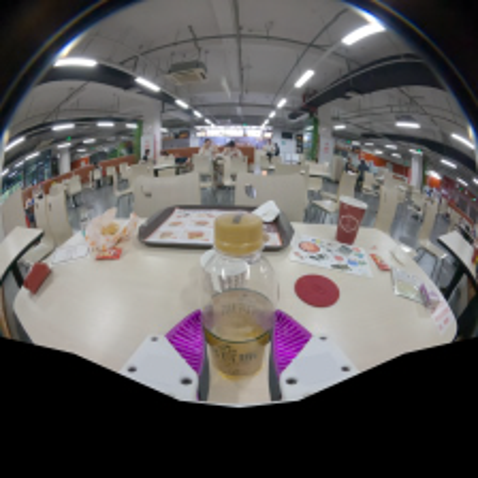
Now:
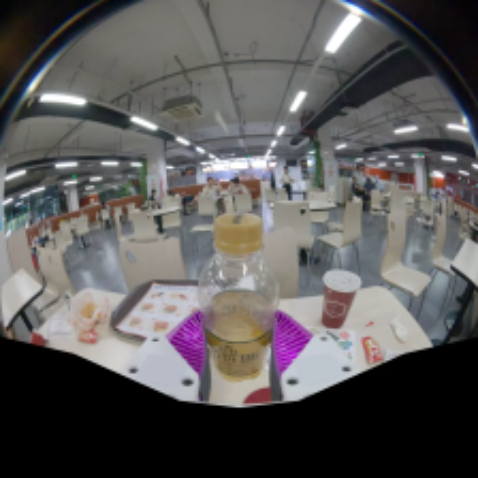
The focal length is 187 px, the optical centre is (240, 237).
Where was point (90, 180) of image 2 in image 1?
[84, 142]
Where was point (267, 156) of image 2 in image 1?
[263, 127]
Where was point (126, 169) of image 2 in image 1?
[121, 131]
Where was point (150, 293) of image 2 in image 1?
[175, 215]
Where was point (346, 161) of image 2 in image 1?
[343, 142]
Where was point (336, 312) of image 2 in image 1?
[350, 226]
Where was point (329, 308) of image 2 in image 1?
[345, 222]
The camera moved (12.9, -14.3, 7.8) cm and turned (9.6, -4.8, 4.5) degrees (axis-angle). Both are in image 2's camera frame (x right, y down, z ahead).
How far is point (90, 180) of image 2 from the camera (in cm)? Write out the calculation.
Same point in image 1: (84, 142)
Lens distortion: too large to triangulate
Depth ≈ 595.7 cm
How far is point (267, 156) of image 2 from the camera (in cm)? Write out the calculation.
Same point in image 1: (263, 127)
Lens distortion: too large to triangulate
Depth ≈ 730.9 cm
